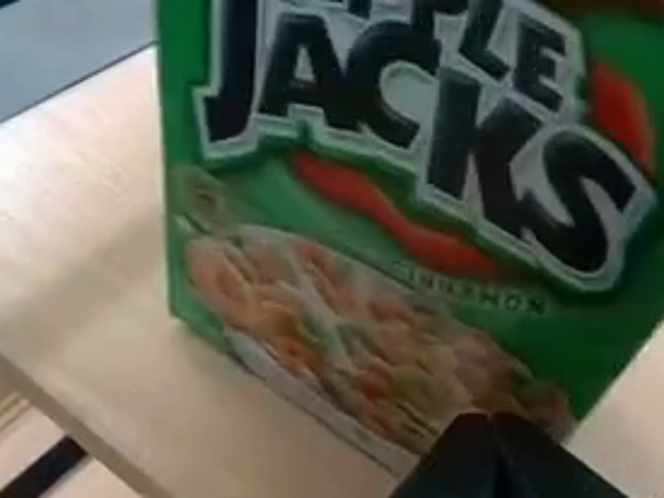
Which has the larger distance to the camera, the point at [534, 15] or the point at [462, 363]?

the point at [462, 363]

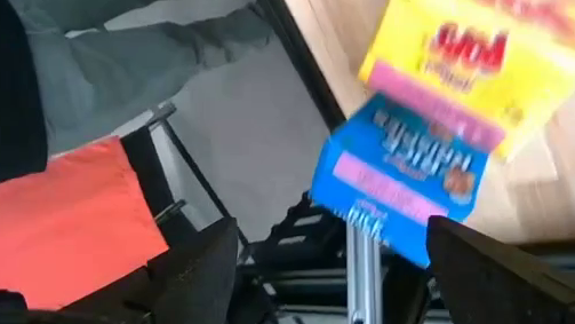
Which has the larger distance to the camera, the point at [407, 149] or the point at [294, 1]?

the point at [294, 1]

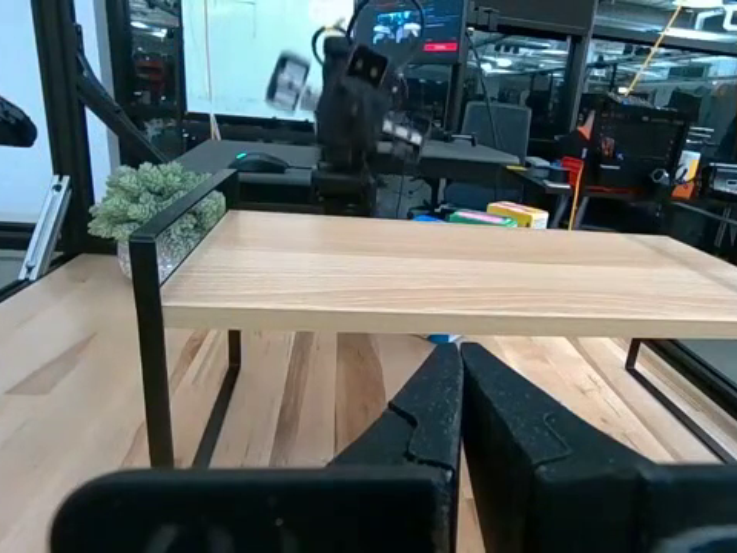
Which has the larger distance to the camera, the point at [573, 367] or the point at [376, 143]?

the point at [376, 143]

